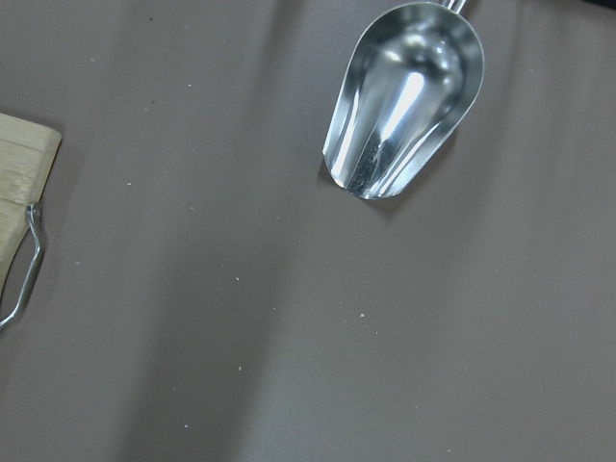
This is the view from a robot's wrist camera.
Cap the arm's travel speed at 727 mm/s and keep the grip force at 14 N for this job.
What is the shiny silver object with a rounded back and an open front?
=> A metal scoop
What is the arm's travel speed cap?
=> The arm's travel speed is capped at 727 mm/s.
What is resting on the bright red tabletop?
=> The surface is not bright red but a dull grey-brown, and a metal scoop is resting on it.
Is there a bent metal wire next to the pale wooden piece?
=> Yes, a bent metal wire sits against the wooden piece at the left edge.
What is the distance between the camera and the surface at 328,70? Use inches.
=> about 14.7 in
